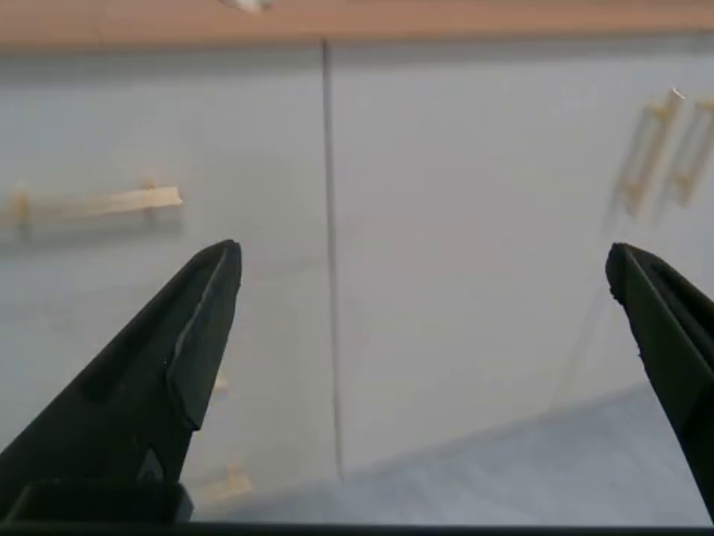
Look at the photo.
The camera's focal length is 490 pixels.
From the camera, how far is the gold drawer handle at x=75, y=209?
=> Roughly 471mm
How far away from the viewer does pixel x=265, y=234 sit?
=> Roughly 552mm
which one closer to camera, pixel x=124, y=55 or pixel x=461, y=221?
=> Pixel x=124, y=55
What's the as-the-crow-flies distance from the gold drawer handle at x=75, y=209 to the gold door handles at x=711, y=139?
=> Roughly 774mm
